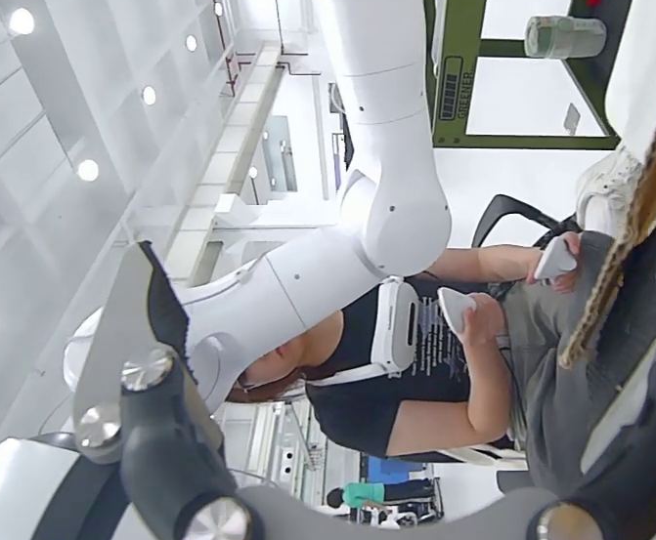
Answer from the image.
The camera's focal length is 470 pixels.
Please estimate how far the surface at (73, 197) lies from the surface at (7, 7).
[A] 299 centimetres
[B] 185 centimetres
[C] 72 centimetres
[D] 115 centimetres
[B] 185 centimetres
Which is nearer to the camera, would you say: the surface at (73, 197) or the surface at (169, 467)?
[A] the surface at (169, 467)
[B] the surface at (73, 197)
[A] the surface at (169, 467)
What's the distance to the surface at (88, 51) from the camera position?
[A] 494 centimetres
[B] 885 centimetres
[A] 494 centimetres
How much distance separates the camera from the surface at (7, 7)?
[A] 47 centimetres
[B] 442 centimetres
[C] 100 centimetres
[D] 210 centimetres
[B] 442 centimetres
